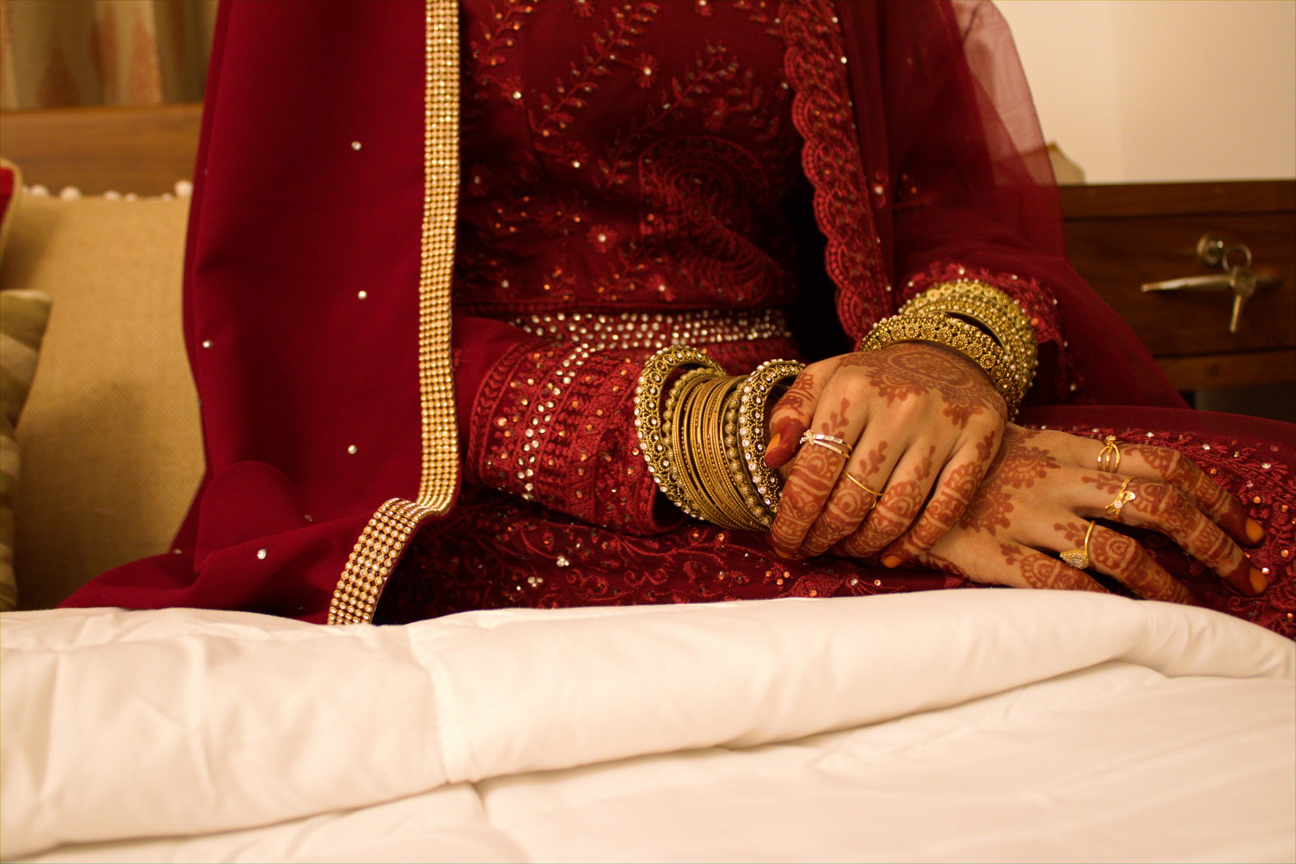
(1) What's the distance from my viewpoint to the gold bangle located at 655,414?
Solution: 41.2 cm
